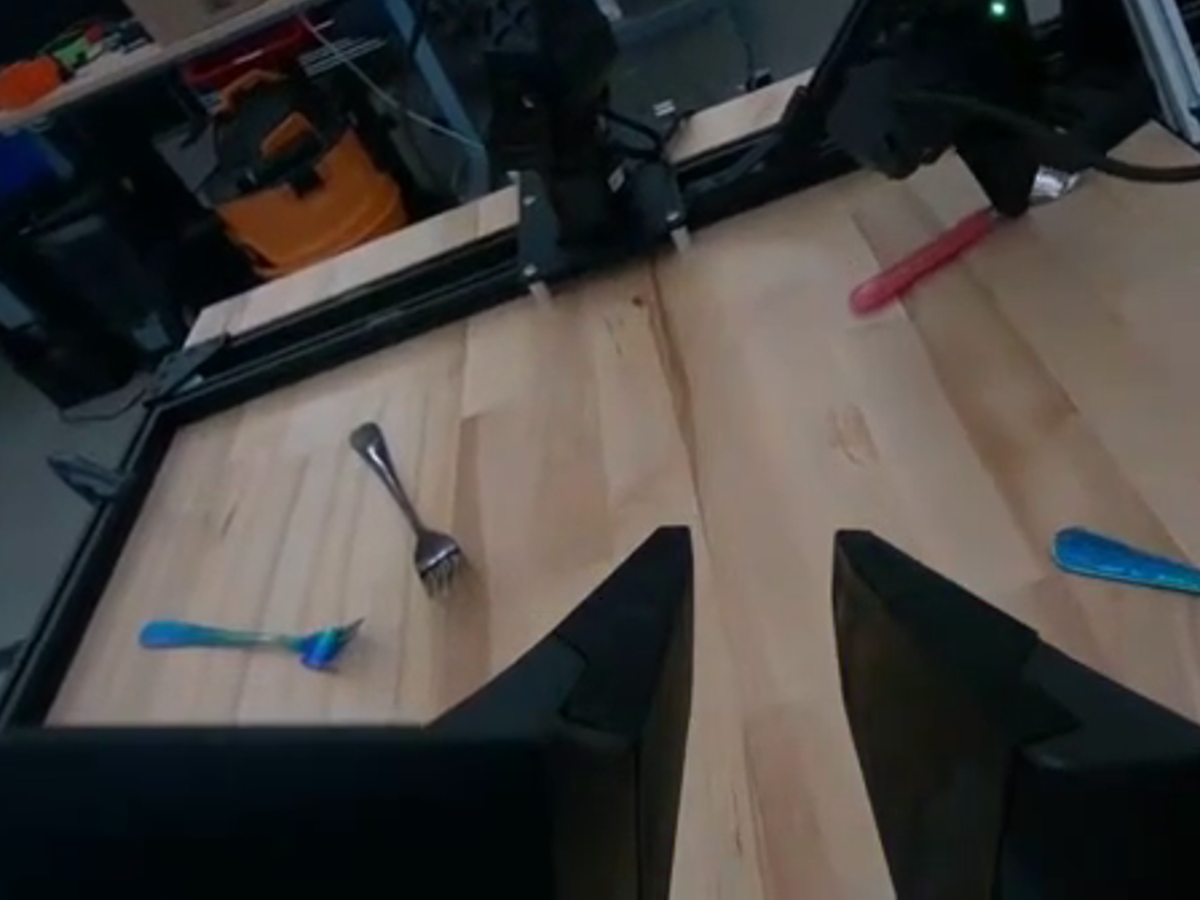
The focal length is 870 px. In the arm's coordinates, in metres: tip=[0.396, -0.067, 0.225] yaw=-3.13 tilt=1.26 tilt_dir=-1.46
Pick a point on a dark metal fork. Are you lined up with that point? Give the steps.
Dark metal fork: at (440, 561)
Going straight down, the gripper lands: below the image
Gap right in the image ≈ -0.222 m
Gap up in the image ≈ 0.239 m
Image right, in the arm's axes = (cos(yaw), sin(yaw)) = (cos(-3.13), sin(-3.13)) = (-1.000, -0.012)
Image up, in the arm's axes = (-sin(yaw), cos(yaw)) = (0.012, -1.000)
Move = gap right × image right + gap up × image up = -0.222 × (-1.000, -0.012) + 0.239 × (0.012, -1.000) = (0.225, -0.236) m
New position = tip + move = (0.396, -0.067) + (0.225, -0.236) = (0.621, -0.303) m
Distance to move = √(0.225² + (-0.236)²) = 0.326 m
Lined up (within 0.02 m)? 0.326 ≥ 0.02, so no
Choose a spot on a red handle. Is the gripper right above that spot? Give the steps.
Red handle: at (893, 282)
Going straight down, the gripper lands: below the image
Gap right in the image ≈ 0.042 m
Gap up in the image ≈ 0.372 m
Image right, in the arm's axes = (cos(yaw), sin(yaw)) = (cos(-3.13), sin(-3.13)) = (-1.000, -0.012)
Image up, in the arm's axes = (-sin(yaw), cos(yaw)) = (0.012, -1.000)
Move = gap right × image right + gap up × image up = 0.042 × (-1.000, -0.012) + 0.372 × (0.012, -1.000) = (-0.038, -0.373) m
New position = tip + move = (0.396, -0.067) + (-0.038, -0.373) = (0.358, -0.440) m
Distance to move = √((-0.038)² + (-0.373)²) = 0.375 m
Lined up (within 0.02 m)? 0.375 ≥ 0.02, so no
